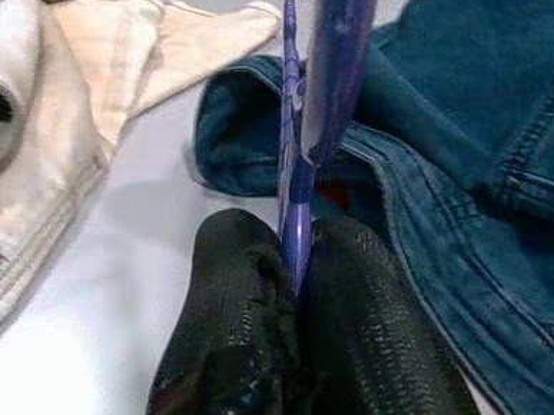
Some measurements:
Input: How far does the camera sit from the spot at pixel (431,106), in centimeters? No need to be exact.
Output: 26
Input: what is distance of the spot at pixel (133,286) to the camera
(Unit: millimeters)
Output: 235
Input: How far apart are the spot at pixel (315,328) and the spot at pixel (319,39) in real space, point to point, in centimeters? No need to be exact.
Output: 3
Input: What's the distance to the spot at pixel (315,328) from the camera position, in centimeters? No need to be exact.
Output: 7
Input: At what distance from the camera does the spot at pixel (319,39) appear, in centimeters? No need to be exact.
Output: 6
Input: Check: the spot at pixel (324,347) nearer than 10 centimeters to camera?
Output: yep
